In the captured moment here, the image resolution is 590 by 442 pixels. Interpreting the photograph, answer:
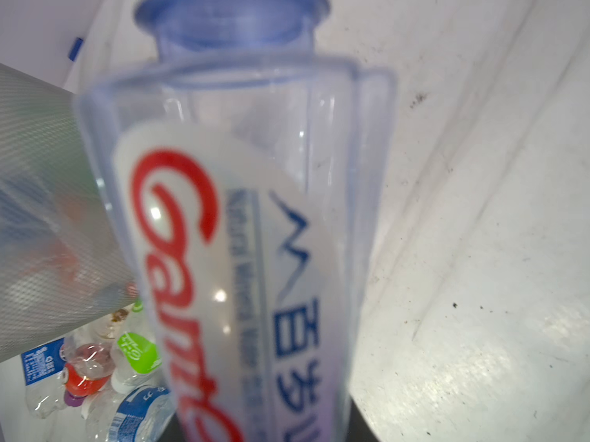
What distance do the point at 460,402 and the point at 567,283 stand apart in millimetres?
100

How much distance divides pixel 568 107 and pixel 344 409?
217 mm

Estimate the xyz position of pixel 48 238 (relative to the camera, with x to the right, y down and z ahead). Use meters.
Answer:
(-0.166, 0.011, 0.160)

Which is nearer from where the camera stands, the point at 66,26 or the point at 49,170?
the point at 49,170

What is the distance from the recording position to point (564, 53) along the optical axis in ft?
0.583

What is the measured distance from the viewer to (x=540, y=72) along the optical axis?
18.2 centimetres

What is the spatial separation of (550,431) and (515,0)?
25.6 cm

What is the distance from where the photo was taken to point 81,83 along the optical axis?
0.361 m

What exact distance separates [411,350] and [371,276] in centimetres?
5.7

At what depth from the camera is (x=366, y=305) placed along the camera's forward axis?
0.740 ft

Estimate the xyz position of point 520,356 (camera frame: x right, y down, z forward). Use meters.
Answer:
(0.143, 0.081, 0.193)

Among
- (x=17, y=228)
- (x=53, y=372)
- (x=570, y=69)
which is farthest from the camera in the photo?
(x=53, y=372)

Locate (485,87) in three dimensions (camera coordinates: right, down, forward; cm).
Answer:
(12.7, -8.5, 19.2)

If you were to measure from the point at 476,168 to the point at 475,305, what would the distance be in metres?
0.089

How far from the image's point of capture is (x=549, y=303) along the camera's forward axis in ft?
0.614

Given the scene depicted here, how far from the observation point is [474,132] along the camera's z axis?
0.640 ft

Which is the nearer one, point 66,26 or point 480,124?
point 480,124

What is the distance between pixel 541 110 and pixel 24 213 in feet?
1.082

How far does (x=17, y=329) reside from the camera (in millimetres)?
160

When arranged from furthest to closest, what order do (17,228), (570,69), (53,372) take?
(53,372)
(570,69)
(17,228)

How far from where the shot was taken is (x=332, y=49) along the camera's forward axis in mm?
226

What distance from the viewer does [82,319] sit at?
216mm

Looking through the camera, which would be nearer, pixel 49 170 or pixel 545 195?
pixel 49 170
